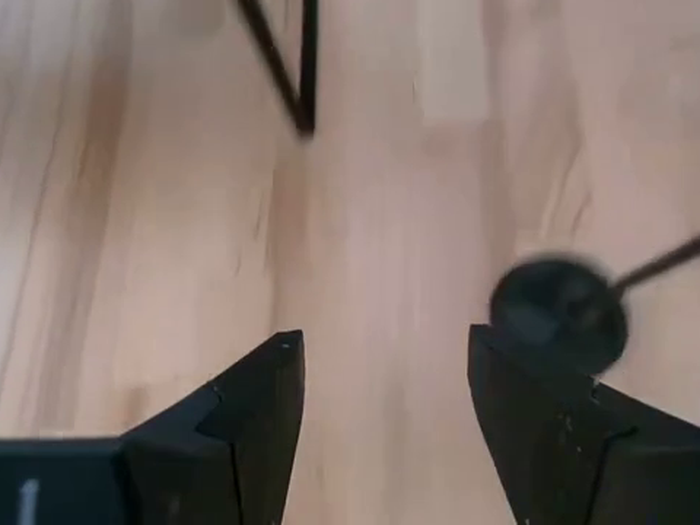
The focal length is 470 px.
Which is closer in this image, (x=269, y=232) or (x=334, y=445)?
(x=334, y=445)

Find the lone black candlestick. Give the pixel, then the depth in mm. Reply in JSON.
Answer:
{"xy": [559, 312], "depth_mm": 246}

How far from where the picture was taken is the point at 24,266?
29.8 centimetres

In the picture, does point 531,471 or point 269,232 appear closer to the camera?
point 531,471

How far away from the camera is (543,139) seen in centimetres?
28.0

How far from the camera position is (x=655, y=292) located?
0.249m

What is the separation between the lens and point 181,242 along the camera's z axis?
289 millimetres

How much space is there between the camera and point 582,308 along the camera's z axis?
245 mm

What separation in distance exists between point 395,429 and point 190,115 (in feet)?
0.777

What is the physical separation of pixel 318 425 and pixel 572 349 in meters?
0.137

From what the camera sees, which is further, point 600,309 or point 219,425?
point 600,309

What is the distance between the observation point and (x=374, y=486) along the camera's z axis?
238mm

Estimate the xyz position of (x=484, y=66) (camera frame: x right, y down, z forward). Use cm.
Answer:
(8.5, -12.4, 29.9)

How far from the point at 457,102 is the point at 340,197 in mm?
94

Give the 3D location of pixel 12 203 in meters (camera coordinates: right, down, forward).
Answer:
(-0.226, -0.040, 0.312)

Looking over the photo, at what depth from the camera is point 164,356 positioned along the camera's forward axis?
0.271 metres

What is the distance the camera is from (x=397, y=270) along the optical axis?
26.9 centimetres

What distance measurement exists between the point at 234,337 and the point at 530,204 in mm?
185
